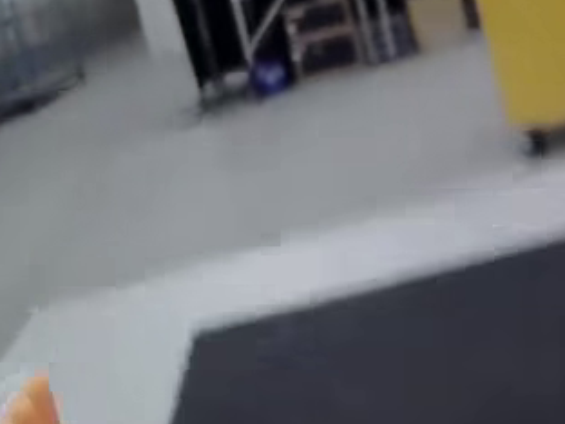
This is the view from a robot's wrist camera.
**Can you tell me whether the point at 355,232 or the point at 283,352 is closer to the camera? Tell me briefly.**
the point at 283,352

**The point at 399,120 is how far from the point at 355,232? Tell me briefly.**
roughly 386.1 cm

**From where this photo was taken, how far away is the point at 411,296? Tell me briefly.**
Approximately 86.1 cm.

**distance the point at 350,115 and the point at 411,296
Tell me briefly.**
Around 454.0 cm, point to point.

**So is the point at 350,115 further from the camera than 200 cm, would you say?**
yep

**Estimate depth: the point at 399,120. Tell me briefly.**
487.9 cm or so.

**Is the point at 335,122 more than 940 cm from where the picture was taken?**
nope

